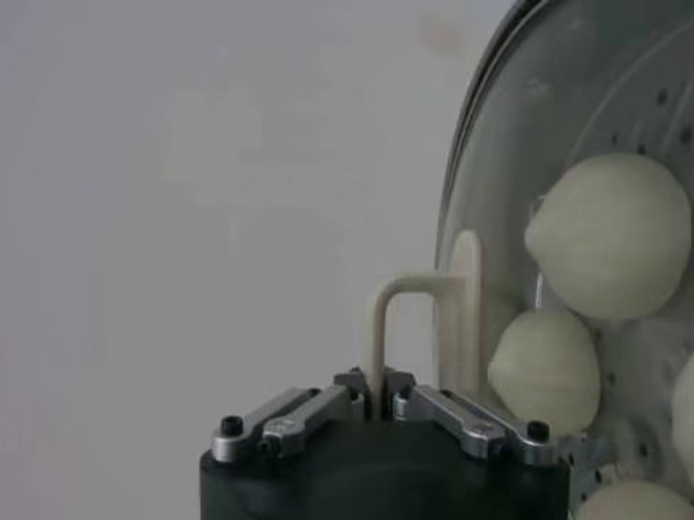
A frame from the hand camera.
How far away does the surface at (164, 178) sit from the point where this was shot?
=> Approximately 20.0 inches.
Is the gap between the camera and the surface at (198, 71) smaller than 30 inches?
=> yes
distance camera the surface at (23, 400)
=> Approximately 19.4 inches.
Roughly how far is the surface at (164, 178) from the surface at (86, 462) in the actual scene?
=> Approximately 12.5 inches.
Give me the range from the camera to the surface at (34, 43).
=> Roughly 20.0 inches from the viewpoint.
i need the depth for the surface at (119, 355)
=> 20.1 inches.
Length of the straight line joining the surface at (34, 43) and the surface at (23, 400)?
=> It's about 15.2 inches.
Find the distance between the surface at (47, 301) and the camera.
=> It's 19.6 inches away.
